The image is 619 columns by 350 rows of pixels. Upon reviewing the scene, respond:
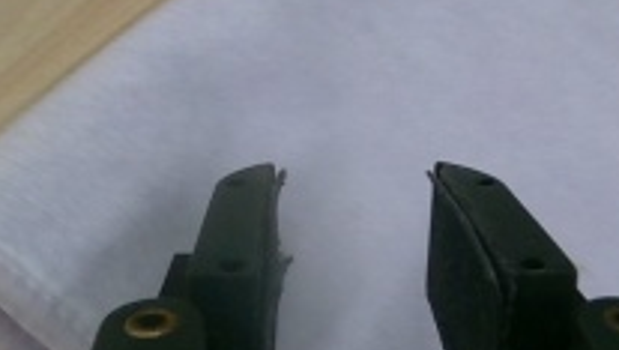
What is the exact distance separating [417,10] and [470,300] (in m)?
0.14

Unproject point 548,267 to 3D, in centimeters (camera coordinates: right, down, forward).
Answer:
(2.8, 1.1, 7.6)

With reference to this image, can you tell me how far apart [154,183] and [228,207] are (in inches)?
1.48

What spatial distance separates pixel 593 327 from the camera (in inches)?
2.78

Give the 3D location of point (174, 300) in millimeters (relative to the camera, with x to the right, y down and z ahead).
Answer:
(-15, 14, 74)

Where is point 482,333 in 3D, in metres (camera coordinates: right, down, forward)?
(0.021, 0.019, 0.080)

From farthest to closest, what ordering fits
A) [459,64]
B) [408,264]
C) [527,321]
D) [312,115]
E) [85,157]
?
[459,64] > [312,115] > [408,264] > [85,157] > [527,321]

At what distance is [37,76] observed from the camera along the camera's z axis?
5.94 inches

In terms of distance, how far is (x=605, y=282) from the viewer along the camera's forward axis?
0.17 metres

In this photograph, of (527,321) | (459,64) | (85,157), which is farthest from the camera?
(459,64)

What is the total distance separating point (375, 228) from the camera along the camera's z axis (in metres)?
0.15

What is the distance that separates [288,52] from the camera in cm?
17.4

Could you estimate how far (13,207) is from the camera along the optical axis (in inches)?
3.84

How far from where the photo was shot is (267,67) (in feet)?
0.55

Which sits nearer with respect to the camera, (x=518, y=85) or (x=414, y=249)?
(x=414, y=249)

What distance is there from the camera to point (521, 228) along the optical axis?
85mm

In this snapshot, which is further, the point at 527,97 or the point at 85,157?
the point at 527,97

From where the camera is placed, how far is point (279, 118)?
0.16 meters

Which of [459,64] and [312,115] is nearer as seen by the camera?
[312,115]

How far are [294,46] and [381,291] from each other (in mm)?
73

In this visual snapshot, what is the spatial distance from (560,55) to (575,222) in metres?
0.06

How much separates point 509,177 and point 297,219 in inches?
2.62

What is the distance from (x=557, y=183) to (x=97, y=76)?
12.4 centimetres
